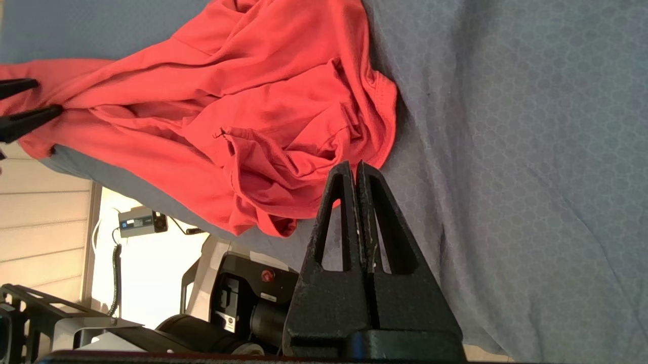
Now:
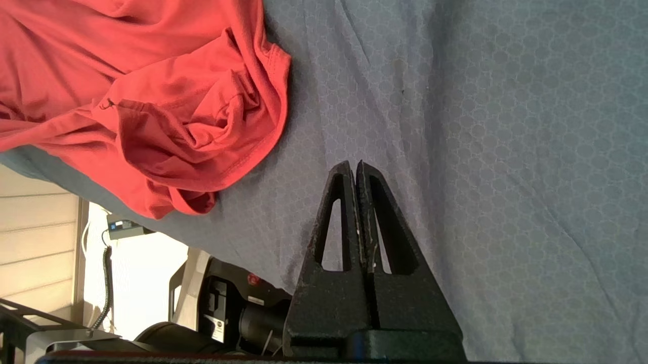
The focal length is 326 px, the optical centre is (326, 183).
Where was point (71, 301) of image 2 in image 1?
[79, 298]
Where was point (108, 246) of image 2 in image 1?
[118, 244]
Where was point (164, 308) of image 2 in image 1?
[175, 304]
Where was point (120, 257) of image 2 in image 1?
[128, 254]
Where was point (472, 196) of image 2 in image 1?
[495, 187]
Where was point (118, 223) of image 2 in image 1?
[130, 222]
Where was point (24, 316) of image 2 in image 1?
[51, 304]
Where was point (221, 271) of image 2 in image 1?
[234, 268]
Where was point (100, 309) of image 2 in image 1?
[108, 307]
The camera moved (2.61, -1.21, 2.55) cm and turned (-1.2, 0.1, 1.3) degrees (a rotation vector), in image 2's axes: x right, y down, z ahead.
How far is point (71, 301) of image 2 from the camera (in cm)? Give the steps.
Match in image 1: (79, 298)
Lens distortion: small
With the camera's turn undone = (79, 298) rotated by (1.2, -0.1, -1.3) degrees = (82, 296)
Parallax in x = 82 - 71 = 11 px
Pixels from centre = 82 - 326 = -244 px
Depth = (focal length * move right - pixels from centre * move ahead) / parallax = (326 * 2.61 - (-244) * 2.55) / 11 = (850.86 - (-622.2)) / 11 = 1473.06 / 11 = 133.9 cm
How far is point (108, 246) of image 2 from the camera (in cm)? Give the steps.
Match in image 1: (118, 244)
Lens distortion: small
With the camera's turn undone = (118, 244) rotated by (1.2, -0.1, -1.3) degrees = (119, 242)
Parallax in x = 119 - 108 = 11 px
Pixels from centre = 119 - 326 = -207 px
Depth = (focal length * move right - pixels from centre * move ahead) / parallax = (326 * 2.61 - (-207) * 2.55) / 11 = (850.86 - (-527.85)) / 11 = 1378.71 / 11 = 125.3 cm
